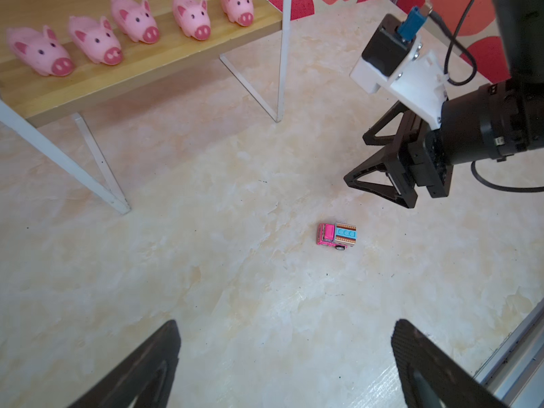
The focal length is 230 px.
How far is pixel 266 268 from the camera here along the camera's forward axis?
31.6 centimetres

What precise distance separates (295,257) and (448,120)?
228 mm

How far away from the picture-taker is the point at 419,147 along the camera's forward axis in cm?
18.5

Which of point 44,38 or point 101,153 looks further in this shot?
point 101,153

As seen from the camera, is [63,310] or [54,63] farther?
[63,310]

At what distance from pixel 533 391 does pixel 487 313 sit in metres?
0.084

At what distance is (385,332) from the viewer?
0.285 meters

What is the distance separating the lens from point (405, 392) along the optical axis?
8.4 centimetres

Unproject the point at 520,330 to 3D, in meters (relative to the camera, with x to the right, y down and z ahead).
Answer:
(0.335, 0.160, 0.288)

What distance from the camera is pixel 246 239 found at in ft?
1.090

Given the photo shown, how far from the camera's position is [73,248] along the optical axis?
1.058 ft

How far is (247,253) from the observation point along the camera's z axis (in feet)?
1.062

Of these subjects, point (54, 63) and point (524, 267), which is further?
point (524, 267)

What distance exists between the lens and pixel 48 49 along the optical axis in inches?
8.10

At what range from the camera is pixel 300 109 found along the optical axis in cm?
44.0

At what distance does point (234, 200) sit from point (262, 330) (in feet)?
0.569

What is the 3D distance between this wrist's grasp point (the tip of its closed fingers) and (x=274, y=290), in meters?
0.217

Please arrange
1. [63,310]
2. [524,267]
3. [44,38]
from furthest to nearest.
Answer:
[524,267]
[63,310]
[44,38]

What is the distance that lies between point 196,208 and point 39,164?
253 millimetres

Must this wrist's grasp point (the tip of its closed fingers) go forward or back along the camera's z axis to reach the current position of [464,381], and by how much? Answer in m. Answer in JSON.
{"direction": "back", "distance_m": 0.035}

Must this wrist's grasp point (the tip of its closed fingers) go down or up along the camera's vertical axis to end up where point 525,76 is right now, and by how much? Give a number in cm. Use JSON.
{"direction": "up", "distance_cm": 12.6}

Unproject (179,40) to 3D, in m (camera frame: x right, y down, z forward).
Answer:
(-0.099, -0.166, 0.251)

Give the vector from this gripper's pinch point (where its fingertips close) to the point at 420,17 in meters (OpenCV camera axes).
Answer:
(0.104, -0.177, 0.063)

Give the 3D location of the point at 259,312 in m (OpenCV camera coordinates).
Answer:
(-0.015, 0.128, 0.293)

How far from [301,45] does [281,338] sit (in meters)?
0.559

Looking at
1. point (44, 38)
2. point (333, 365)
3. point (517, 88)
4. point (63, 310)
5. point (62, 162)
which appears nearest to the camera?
point (517, 88)

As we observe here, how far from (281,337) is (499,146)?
28.3 centimetres
